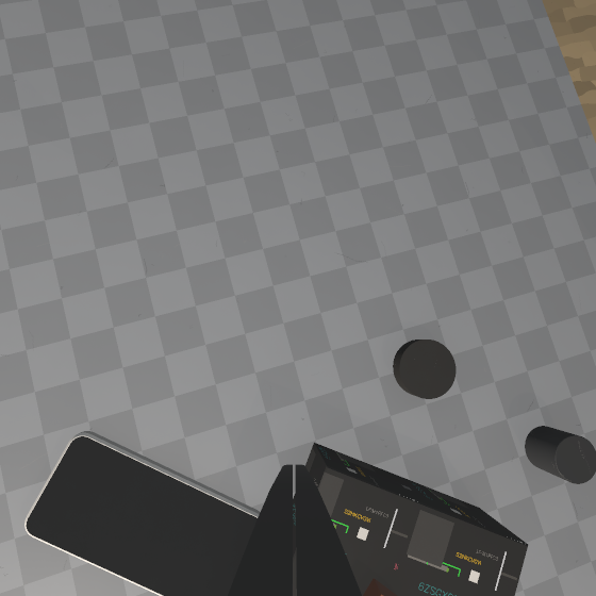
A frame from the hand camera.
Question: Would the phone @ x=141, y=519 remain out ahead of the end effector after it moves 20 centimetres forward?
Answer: No

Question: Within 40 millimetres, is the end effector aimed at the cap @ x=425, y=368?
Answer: No

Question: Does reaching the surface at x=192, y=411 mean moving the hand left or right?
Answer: Left

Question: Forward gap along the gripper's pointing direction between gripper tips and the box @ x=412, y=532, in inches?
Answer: Around 3.4 inches

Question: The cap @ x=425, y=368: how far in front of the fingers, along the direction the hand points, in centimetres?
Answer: Around 14.7 centimetres

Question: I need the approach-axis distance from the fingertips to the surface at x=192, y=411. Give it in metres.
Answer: Around 0.139 metres

